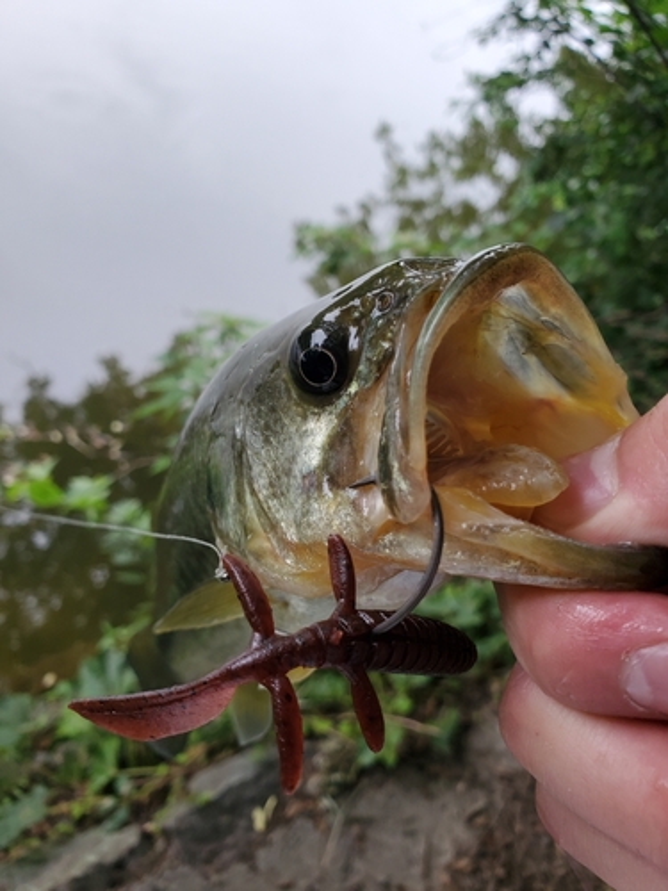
camera-nearest of the spot at pixel x=656, y=494 and the spot at pixel x=298, y=433 = the spot at pixel x=656, y=494
the fishing hook depth from viewpoint = 201 mm
measured distance the fishing hook seen at x=430, y=565 to the brown craw lure seen at x=294, y=653 = 37 mm
which nearer the brown craw lure seen at x=294, y=653 vs the spot at pixel x=576, y=451 = the brown craw lure seen at x=294, y=653
the spot at pixel x=366, y=321 depth value = 231 mm
distance between the spot at pixel x=656, y=494 and the spot at pixel x=366, y=321 = 85 mm
